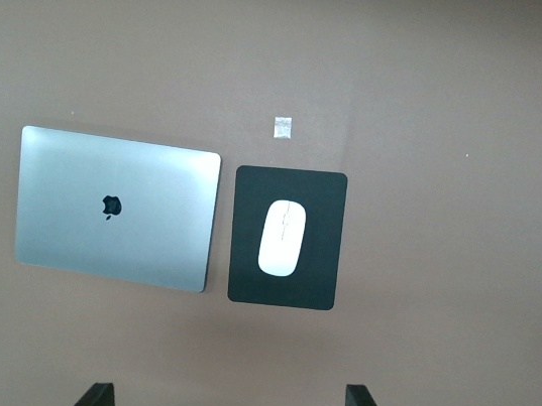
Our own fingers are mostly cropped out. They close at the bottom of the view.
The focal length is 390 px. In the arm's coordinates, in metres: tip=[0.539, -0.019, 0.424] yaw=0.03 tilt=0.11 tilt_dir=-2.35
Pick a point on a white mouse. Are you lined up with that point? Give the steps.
White mouse: pixel (280, 246)
Going straight down, the gripper lands at: (272, 240)
Offset right in the picture ~ 0.012 m
Offset up in the picture ~ -0.009 m
Picture right, in the arm's axes = (cos(yaw), sin(yaw)) = (cos(0.03), sin(0.03)) = (1.000, 0.030)
Picture up, in the arm's axes = (-sin(yaw), cos(yaw)) = (-0.030, 1.000)
Move = offset right * picture right + offset up * picture up = 0.012 * (1.000, 0.030) + (-0.009) * (-0.030, 1.000) = (0.012, -0.009) m
Target = tip + move = (0.539, -0.019) + (0.012, -0.009) = (0.551, -0.028) m
Length of the move = sqrt(0.012**2 + (-0.009)**2) = 0.015 m
Lined up (within 0.02 m)? 0.015 < 0.02, so yes
